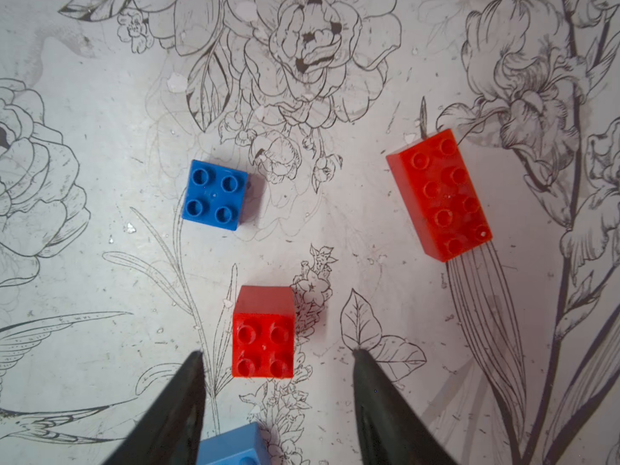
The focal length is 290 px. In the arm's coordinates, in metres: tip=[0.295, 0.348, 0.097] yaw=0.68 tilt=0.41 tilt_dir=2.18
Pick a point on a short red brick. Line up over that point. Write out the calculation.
Short red brick: at (262, 335)
Spot straight below the gripper: (277, 302)
Error right in the picture ≈ -0.007 m
Error up in the picture ≈ -0.012 m
Picture right, in the arm's axes = (cos(yaw), sin(yaw)) = (cos(0.68), sin(0.68)) = (0.778, 0.629)
Picture up, in the arm's axes = (-sin(yaw), cos(yaw)) = (-0.629, 0.778)
Move = error right × picture right + error up × picture up = -0.007 × (0.778, 0.629) + (-0.012) × (-0.629, 0.778) = (0.002, -0.014) m
Target = tip + move = (0.295, 0.348) + (0.002, -0.014) = (0.297, 0.334) m
Length of the move = √(0.002² + (-0.014)²) = 0.014 m
Lined up to begin with (within 0.02 m)? 0.014 < 0.02, so yes
